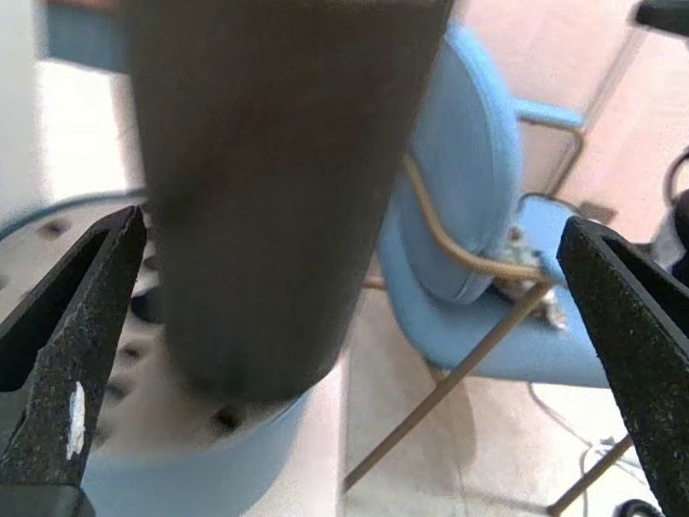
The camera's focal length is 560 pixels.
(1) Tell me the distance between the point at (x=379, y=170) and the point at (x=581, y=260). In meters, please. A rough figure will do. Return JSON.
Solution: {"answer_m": 0.05}
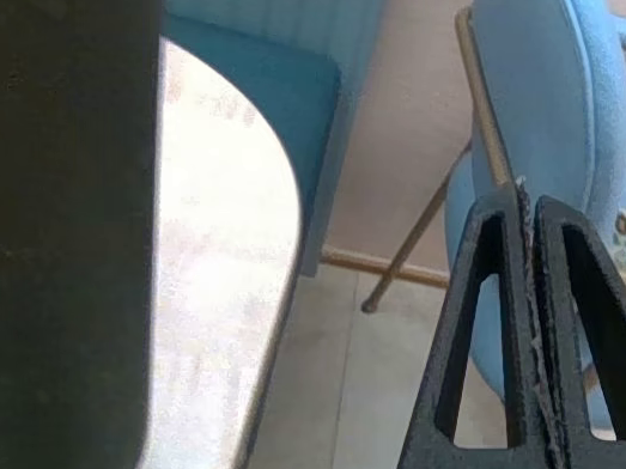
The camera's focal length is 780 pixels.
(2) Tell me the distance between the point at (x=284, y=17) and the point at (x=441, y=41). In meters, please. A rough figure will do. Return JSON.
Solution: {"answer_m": 0.23}
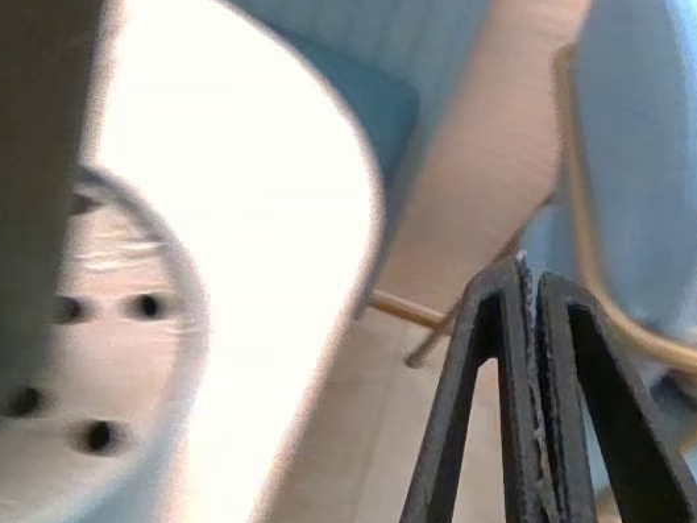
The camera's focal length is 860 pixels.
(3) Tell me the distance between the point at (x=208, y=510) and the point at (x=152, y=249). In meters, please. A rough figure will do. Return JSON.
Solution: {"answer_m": 0.06}
